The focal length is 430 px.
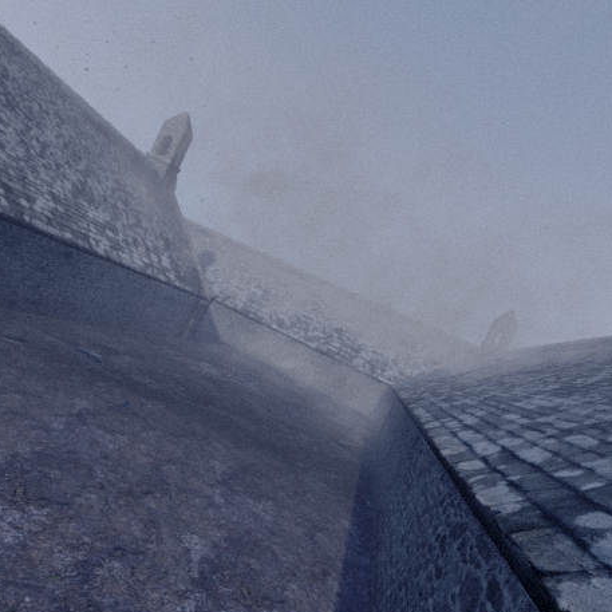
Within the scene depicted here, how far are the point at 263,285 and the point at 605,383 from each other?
32.6 metres

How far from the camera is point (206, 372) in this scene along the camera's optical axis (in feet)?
62.9

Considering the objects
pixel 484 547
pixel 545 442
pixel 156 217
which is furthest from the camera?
pixel 156 217

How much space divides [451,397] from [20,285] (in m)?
14.2

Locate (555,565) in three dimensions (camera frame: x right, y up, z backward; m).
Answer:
(1.44, -1.52, -2.52)

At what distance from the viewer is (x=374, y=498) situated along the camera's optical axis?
1216 centimetres

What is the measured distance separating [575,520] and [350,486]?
10444 mm

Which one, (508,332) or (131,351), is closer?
(131,351)

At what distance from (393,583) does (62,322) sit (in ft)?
47.4

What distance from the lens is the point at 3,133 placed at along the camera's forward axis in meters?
13.5

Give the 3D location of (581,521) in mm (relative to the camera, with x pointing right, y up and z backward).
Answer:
(1887, -1497, -3022)

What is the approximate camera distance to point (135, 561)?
201 inches

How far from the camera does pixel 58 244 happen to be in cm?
1449

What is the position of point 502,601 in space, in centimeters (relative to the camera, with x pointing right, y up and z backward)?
(140, -213, -306)

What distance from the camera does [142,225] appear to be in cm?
2154

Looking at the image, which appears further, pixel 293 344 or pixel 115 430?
pixel 293 344

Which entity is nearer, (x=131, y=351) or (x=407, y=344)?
(x=131, y=351)

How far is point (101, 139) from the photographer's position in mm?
20912

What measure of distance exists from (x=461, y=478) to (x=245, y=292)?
33874 mm

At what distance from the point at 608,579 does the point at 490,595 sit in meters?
1.27

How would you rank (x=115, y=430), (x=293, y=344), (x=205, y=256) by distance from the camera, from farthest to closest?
(x=205, y=256) > (x=293, y=344) > (x=115, y=430)

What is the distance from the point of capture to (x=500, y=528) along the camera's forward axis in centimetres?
320

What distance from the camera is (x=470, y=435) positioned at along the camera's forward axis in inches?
267
